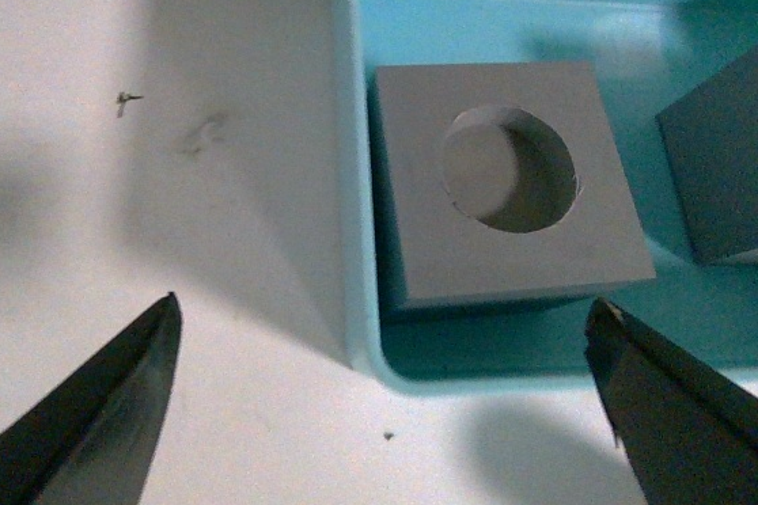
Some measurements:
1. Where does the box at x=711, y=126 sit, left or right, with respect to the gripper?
Right
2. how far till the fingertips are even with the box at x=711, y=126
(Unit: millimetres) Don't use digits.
One hundred seventy-two millimetres
